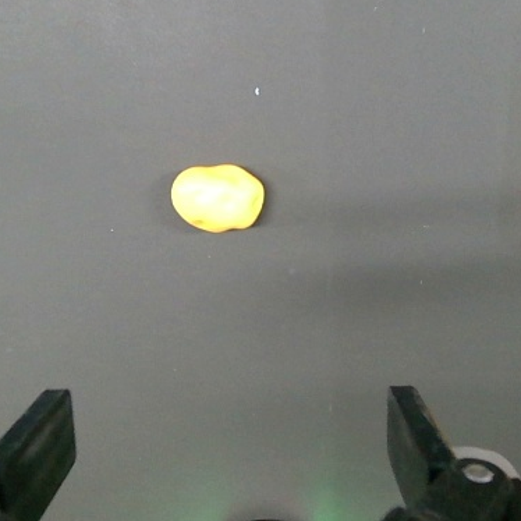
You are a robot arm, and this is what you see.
- Relative move from jaws to the potato @ column 218, row 197? Answer in mm. Positive means right and down and forward.
= (-38, -51, 371)
